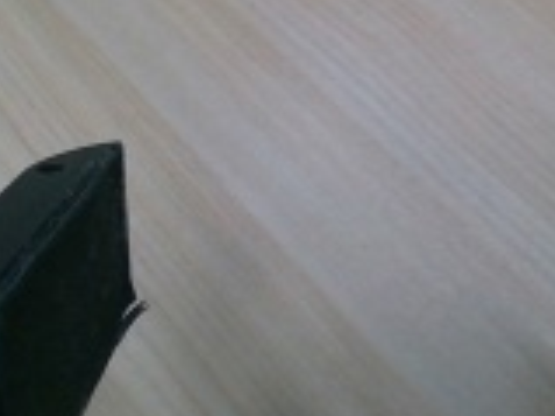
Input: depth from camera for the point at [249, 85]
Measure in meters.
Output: roughly 0.155 m
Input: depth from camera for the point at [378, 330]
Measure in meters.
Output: roughly 0.130 m
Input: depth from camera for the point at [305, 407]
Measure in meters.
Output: roughly 0.126 m
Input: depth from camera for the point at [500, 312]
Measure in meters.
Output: roughly 0.130 m
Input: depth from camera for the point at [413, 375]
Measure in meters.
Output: roughly 0.126 m
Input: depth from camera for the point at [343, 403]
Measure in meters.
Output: roughly 0.125 m
